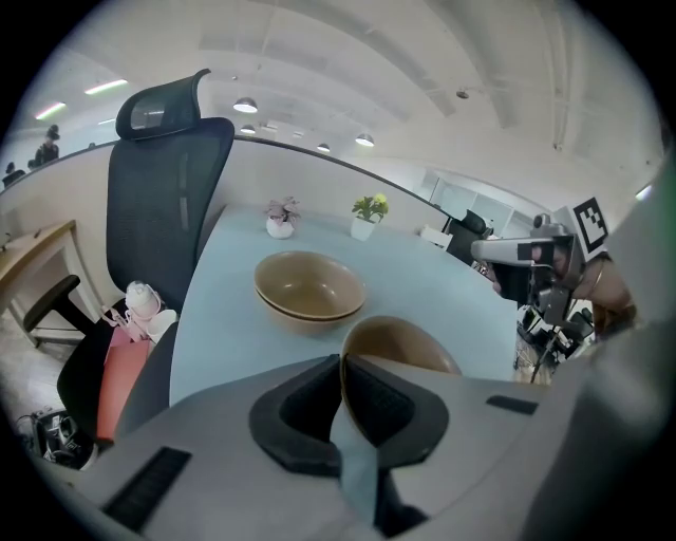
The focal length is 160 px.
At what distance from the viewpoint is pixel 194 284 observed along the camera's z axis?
0.167m

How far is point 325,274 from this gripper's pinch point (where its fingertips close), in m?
0.117

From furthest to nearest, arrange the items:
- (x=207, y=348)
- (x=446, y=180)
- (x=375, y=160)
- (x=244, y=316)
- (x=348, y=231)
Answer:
(x=375, y=160)
(x=446, y=180)
(x=348, y=231)
(x=244, y=316)
(x=207, y=348)

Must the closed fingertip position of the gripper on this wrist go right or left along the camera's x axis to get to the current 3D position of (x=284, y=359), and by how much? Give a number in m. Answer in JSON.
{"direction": "left", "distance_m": 0.063}

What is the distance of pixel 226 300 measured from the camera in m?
0.169

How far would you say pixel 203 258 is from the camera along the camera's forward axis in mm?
214

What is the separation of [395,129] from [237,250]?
5.434 m

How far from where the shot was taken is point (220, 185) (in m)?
0.448

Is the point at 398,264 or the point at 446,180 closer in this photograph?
the point at 398,264

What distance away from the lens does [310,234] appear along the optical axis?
0.435 meters

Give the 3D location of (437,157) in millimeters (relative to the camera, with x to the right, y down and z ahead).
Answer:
(2336, -2823, 3049)

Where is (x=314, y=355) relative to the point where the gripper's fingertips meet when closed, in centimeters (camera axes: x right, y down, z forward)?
(-3.6, 3.0, 3.9)

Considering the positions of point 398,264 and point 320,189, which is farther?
point 320,189

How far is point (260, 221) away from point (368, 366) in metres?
0.460

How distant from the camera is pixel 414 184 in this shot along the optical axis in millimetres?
3843

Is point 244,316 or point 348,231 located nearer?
point 244,316

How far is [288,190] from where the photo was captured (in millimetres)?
584

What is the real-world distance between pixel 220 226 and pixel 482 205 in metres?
5.558

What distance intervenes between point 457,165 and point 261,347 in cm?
457.4

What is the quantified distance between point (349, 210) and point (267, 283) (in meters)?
0.696

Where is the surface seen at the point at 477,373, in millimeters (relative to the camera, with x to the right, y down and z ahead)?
(201, 149, 170)

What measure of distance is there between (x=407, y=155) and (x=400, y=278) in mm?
4852

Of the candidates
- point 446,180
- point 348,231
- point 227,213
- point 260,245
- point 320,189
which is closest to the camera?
point 260,245

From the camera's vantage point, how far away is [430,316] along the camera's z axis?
266mm

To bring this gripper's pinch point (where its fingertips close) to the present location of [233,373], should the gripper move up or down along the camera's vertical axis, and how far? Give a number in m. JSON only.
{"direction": "down", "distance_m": 0.033}

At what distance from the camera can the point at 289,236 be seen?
0.368 metres

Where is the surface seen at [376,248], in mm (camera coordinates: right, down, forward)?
(109, -77, 495)
